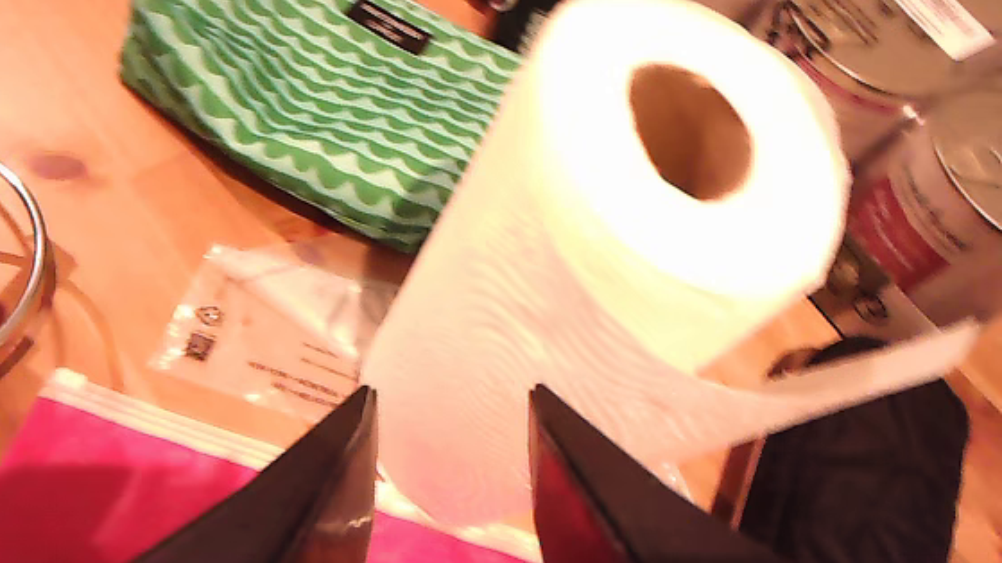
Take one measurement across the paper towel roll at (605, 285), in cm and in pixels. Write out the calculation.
True size ≈ 12.0 cm
Endpoints: (530, 54), (662, 460)
Size in the image = √((662 − 530)² + (460 − 54)²) = 427 px
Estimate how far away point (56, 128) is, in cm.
42.0
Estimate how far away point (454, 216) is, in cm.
26.2
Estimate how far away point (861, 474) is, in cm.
37.1
